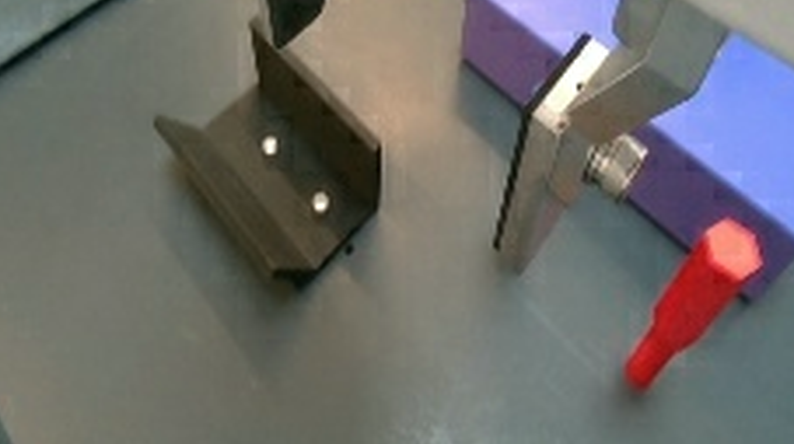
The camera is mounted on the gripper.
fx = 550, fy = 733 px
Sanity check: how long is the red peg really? 0.095m
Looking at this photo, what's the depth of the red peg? 0.227m
